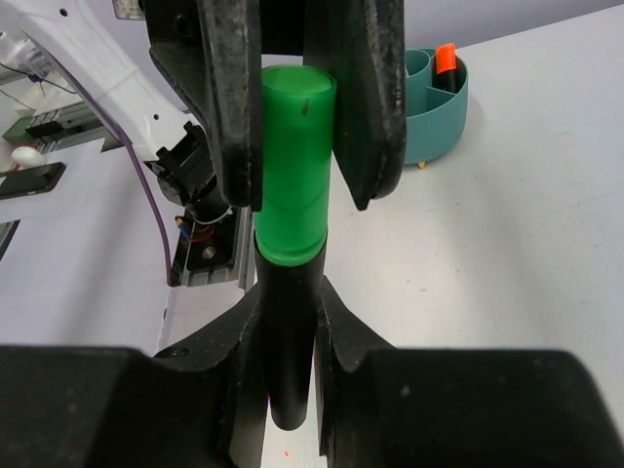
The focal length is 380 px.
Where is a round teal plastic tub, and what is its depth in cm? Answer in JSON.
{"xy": [436, 111], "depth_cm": 44.1}
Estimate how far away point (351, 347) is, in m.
0.08
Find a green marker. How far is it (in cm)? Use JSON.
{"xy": [297, 93], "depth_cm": 6.3}
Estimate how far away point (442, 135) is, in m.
0.47
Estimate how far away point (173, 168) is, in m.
0.45
